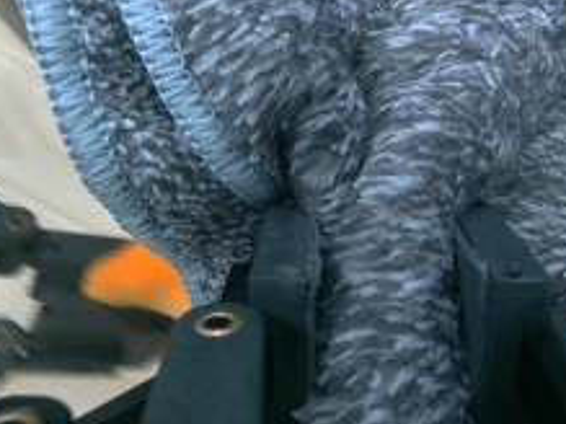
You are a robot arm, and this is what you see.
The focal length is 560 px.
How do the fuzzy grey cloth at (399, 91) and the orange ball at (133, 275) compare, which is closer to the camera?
fuzzy grey cloth
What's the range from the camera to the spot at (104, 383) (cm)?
23.9
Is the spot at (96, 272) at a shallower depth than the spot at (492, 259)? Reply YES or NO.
NO
